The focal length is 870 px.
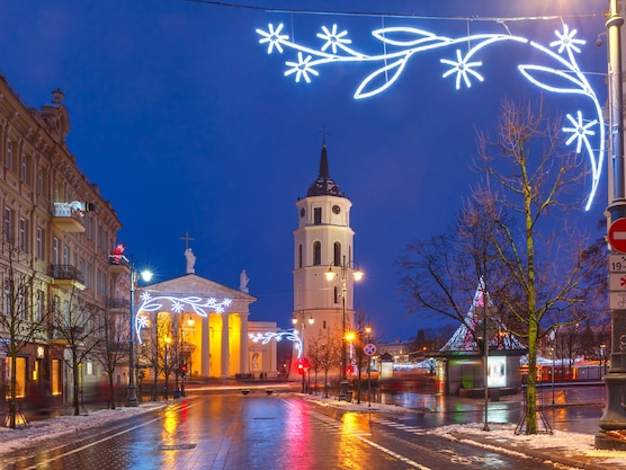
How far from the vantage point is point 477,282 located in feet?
142

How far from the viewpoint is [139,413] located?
4112 cm

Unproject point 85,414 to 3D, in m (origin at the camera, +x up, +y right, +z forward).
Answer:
(-7.32, -9.32, 35.76)

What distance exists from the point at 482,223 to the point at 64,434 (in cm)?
1812

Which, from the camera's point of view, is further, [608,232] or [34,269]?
[34,269]

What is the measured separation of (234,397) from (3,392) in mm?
35704

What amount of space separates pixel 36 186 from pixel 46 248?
143 inches

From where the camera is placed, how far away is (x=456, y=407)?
35888 mm

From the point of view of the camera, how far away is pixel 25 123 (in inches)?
1600

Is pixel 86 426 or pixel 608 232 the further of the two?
pixel 86 426

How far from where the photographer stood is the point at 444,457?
16326 mm

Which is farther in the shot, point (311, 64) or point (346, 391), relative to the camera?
point (346, 391)

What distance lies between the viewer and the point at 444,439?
20957 millimetres

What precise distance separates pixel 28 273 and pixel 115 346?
31.3 ft

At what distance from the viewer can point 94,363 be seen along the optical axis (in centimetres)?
5941

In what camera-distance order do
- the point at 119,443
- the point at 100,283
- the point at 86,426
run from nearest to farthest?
the point at 119,443 → the point at 86,426 → the point at 100,283

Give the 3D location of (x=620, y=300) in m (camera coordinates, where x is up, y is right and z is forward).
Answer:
(-1.16, 5.48, 15.41)

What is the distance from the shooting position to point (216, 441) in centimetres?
2111

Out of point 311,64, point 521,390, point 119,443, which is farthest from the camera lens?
point 521,390

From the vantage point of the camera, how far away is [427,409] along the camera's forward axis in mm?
35281

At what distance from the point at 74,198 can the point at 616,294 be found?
4318cm

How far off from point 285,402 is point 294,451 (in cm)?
3477

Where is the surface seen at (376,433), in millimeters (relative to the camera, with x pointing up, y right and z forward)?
(-5276, 1694, 23166)
